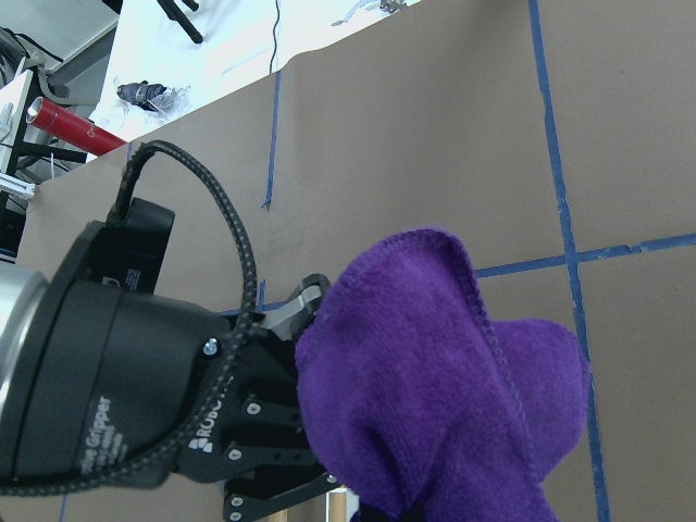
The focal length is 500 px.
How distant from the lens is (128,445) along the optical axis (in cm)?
18.0

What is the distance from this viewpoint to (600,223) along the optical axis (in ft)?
1.557

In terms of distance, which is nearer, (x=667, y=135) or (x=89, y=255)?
(x=89, y=255)

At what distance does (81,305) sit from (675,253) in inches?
17.87

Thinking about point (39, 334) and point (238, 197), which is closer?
point (39, 334)

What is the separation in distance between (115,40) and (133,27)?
3.17 inches

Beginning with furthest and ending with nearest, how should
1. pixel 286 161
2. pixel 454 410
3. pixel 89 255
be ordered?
1. pixel 286 161
2. pixel 89 255
3. pixel 454 410

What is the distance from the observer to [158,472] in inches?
7.37

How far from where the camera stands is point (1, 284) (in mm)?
176

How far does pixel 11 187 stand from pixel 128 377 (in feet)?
4.343

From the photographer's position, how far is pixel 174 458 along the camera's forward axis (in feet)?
0.625

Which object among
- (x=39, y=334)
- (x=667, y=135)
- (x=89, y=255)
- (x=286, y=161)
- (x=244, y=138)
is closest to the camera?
(x=39, y=334)

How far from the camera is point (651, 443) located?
404mm

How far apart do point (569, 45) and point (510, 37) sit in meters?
0.073

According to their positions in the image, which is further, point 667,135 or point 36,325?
point 667,135

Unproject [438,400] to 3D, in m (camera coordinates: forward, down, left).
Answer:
(0.136, 0.038, -0.024)

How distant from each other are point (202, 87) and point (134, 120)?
243 mm

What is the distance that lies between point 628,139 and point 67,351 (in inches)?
19.65

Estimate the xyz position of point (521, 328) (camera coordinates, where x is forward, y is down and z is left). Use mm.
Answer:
(176, 24, -60)

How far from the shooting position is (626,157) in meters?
0.478

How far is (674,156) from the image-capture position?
0.454m

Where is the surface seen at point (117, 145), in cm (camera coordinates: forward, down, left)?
(118.9, -27.0, 54.8)

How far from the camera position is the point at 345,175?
0.679 meters
